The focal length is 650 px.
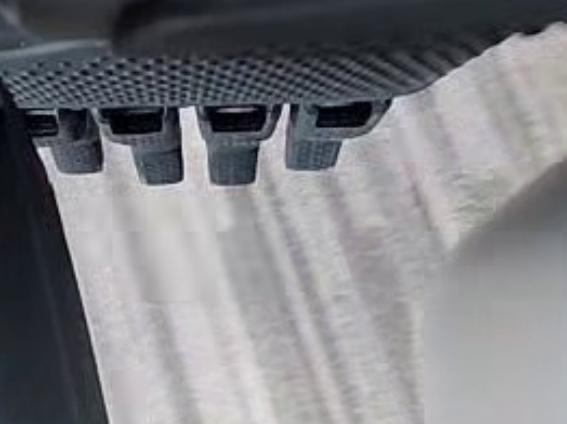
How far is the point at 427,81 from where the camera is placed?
0.262 ft

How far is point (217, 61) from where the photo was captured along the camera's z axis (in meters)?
0.067

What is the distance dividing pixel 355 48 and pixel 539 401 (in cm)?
9.0

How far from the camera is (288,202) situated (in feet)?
2.180

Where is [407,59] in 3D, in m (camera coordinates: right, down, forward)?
(0.012, -0.015, 0.073)

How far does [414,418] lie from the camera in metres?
0.602

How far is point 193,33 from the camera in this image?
2.29 inches

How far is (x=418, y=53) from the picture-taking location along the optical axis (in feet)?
0.232

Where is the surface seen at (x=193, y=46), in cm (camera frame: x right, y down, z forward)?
(-0.8, -1.5, 6.0)

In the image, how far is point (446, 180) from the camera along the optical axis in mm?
633

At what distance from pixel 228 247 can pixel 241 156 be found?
55.5 cm

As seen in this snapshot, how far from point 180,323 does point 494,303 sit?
0.549m

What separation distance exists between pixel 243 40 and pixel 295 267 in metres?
0.596

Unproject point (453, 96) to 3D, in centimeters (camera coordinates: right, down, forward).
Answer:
(14.9, -10.2, 64.6)

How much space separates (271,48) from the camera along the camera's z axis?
0.063m

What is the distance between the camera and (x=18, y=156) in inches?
2.29

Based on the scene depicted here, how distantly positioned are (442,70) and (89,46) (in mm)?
39
